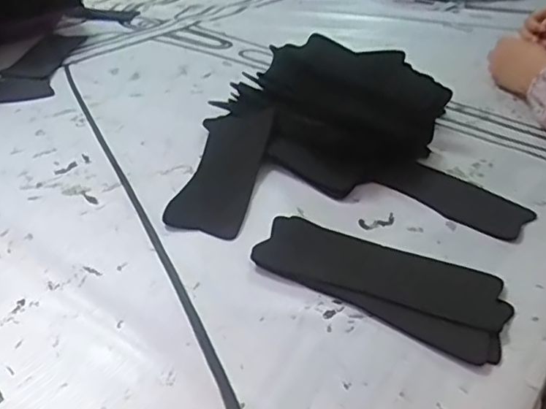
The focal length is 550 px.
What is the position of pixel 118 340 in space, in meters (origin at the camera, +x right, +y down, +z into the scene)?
(-0.107, 0.095, 0.380)

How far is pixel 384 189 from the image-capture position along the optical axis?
1.846 feet

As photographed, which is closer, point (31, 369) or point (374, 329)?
point (31, 369)

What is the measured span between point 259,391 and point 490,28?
3.225ft

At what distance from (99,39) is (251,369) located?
2.457 ft

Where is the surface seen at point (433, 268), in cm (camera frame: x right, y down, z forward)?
(13.2, 5.3, 45.9)

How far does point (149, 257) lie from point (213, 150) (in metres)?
0.180

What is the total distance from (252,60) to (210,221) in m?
0.445

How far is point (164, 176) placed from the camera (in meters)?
0.566

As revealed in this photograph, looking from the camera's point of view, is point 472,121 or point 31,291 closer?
point 31,291

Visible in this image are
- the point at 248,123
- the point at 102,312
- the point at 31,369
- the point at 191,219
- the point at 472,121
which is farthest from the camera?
the point at 472,121

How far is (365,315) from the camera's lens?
0.415 meters

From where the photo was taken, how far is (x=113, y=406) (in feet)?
1.113

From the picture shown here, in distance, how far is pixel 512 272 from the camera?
0.461 m

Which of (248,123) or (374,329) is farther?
(248,123)

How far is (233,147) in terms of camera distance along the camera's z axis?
60.2 centimetres

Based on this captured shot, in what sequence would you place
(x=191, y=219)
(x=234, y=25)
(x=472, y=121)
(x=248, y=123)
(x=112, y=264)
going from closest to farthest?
(x=112, y=264) < (x=191, y=219) < (x=248, y=123) < (x=472, y=121) < (x=234, y=25)

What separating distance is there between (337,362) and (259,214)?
6.95 inches

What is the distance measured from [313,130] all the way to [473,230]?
186mm

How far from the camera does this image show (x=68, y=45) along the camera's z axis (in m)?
0.893

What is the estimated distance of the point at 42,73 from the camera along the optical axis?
0.784 meters

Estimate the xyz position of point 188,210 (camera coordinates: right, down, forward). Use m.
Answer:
(-0.078, 0.006, 0.509)

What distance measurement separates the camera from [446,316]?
0.407m
